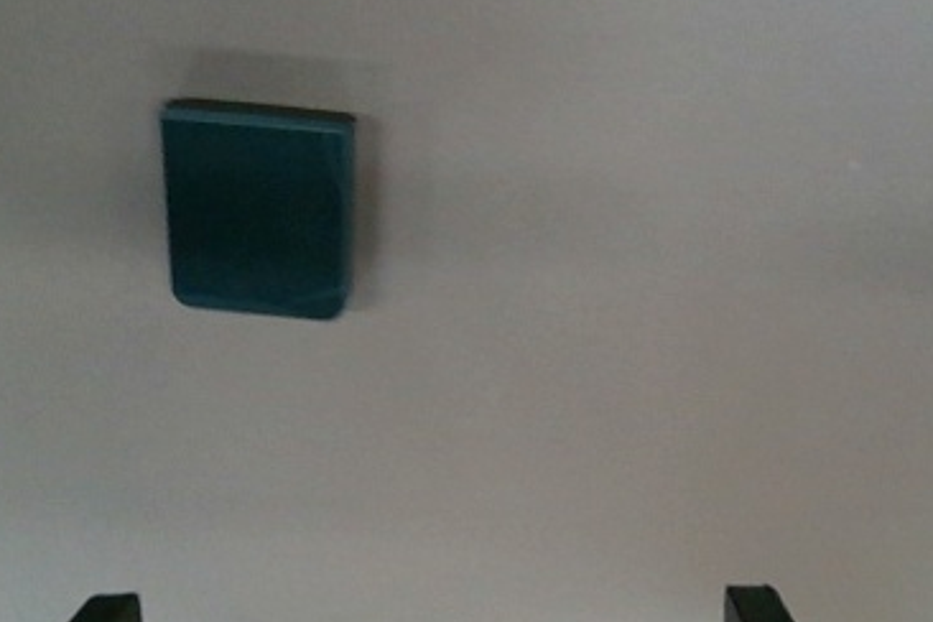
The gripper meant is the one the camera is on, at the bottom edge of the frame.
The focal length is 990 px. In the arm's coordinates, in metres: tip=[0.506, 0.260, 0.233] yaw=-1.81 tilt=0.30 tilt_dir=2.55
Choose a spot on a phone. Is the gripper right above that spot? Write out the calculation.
Phone: at (268, 207)
Going straight down, the gripper lands at: (528, 168)
Error right in the picture ≈ -0.096 m
Error up in the picture ≈ -0.010 m
Picture right, in the arm's axes = (cos(yaw), sin(yaw)) = (cos(-1.81), sin(-1.81)) = (-0.237, -0.972)
Picture up, in the arm's axes = (-sin(yaw), cos(yaw)) = (0.972, -0.237)
Move = error right × picture right + error up × picture up = -0.096 × (-0.237, -0.972) + (-0.010) × (0.972, -0.237) = (0.013, 0.096) m
Target = tip + move = (0.506, 0.260) + (0.013, 0.096) = (0.519, 0.356) m
Length of the move = √(0.013² + 0.096²) = 0.097 m
Lined up (within 0.02 m)? 0.097 ≥ 0.02, so no
